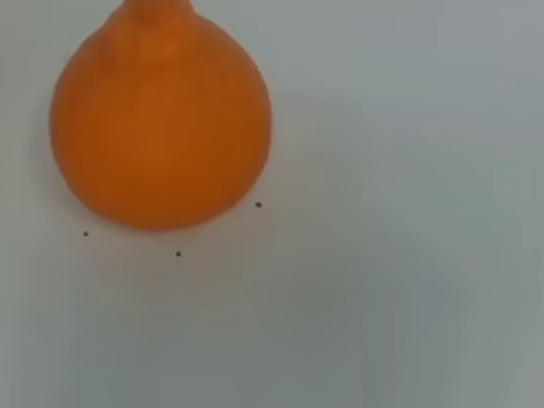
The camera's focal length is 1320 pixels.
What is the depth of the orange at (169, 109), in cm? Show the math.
Physical size ≈ 8.2 cm
Edges: (81, 205), (234, 40)
Size in pixels = √((234 - 81)² + (205 - 40)²) = 225 px
Distance = focal length · physical size / size in pixels = 1320 · 8.2 / 225 = 48.1 cm
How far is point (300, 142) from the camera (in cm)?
52.6
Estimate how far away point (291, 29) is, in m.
0.572
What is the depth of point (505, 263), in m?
0.478
